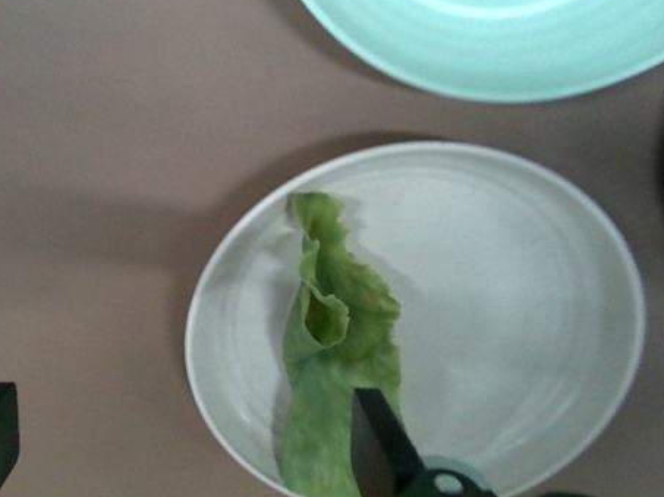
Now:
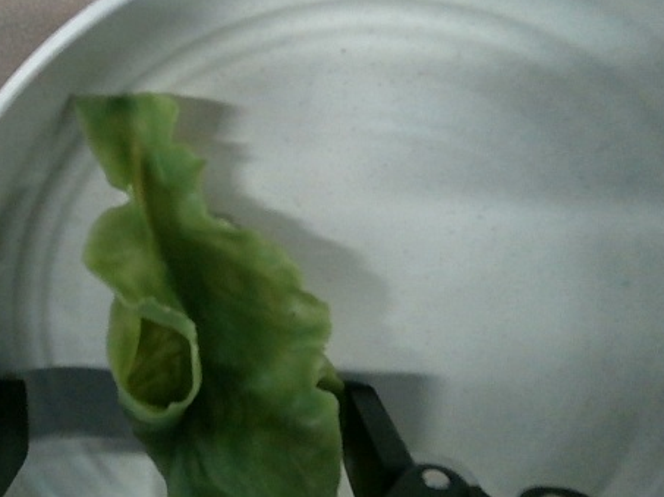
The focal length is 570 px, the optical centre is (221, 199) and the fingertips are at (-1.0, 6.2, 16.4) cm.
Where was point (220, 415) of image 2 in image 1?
[334, 352]
